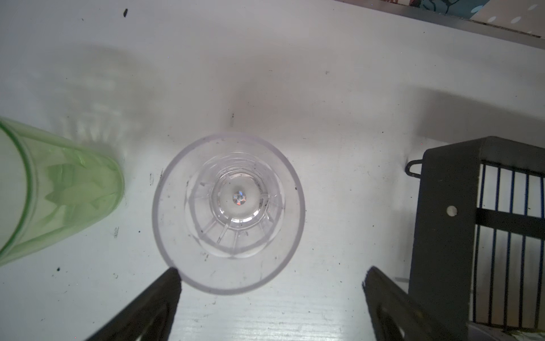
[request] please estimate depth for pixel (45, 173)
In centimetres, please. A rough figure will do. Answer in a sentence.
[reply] Pixel (45, 173) is at a depth of 11 centimetres.
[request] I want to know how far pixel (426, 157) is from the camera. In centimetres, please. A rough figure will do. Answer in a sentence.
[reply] Pixel (426, 157) is at a depth of 19 centimetres.
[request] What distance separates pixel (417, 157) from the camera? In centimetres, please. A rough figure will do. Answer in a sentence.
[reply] From where the picture was taken, pixel (417, 157) is about 22 centimetres away.
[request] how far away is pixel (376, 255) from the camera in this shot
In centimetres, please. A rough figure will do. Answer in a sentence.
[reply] Looking through the camera, pixel (376, 255) is about 21 centimetres away.
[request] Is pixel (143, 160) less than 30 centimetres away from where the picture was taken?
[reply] Yes
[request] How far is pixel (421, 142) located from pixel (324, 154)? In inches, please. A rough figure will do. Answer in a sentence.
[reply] Pixel (421, 142) and pixel (324, 154) sit about 5 inches from each other.
